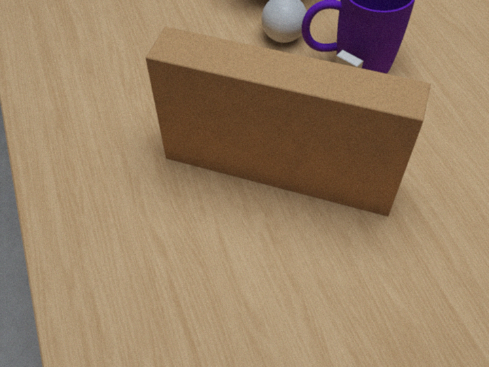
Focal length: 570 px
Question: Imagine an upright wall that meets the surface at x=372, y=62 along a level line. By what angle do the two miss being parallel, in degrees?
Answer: Approximately 5 deg.

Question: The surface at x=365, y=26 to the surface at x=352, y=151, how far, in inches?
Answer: Approximately 6.9in.

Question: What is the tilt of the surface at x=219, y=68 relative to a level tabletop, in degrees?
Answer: Approximately 0 deg.

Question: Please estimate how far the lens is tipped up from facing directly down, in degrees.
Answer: Approximately 35 deg.

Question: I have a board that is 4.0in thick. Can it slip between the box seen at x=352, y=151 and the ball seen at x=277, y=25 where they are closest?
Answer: Yes.

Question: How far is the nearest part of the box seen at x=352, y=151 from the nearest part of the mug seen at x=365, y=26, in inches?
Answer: Approximately 5.1in.

